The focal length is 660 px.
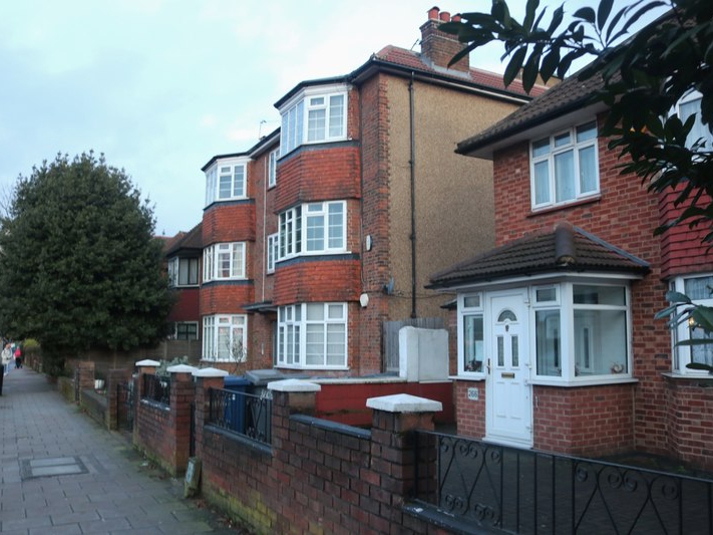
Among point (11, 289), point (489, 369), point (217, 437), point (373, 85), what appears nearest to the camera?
point (217, 437)

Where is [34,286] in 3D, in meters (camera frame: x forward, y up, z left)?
(23.68, -0.68, 11.42)

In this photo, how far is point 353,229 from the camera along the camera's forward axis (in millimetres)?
17314

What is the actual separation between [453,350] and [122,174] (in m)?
18.2

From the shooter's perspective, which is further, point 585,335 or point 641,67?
point 585,335

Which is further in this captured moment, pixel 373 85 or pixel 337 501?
pixel 373 85

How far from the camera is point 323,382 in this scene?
41.4 feet

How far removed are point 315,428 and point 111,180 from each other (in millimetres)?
22944

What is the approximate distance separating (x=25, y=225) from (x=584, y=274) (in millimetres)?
21289

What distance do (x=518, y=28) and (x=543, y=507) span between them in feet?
16.0

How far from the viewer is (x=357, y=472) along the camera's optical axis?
16.5ft

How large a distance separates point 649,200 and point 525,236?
7.81 ft

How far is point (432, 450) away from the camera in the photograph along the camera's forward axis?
4.55 metres

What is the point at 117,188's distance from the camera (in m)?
26.3

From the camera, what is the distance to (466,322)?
11292 mm

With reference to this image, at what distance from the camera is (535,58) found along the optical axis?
8.12 ft

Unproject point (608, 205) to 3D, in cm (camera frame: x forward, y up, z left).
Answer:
(1004, 95, -383)

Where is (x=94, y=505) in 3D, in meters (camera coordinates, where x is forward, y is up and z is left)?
(8.08, -2.88, 3.17)

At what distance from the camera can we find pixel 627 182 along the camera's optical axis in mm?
9744

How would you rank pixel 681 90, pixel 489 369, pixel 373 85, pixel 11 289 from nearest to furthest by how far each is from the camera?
pixel 681 90 < pixel 489 369 < pixel 373 85 < pixel 11 289

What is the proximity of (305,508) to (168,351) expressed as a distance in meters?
24.3

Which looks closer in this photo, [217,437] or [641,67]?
[641,67]

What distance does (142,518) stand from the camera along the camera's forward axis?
7501mm
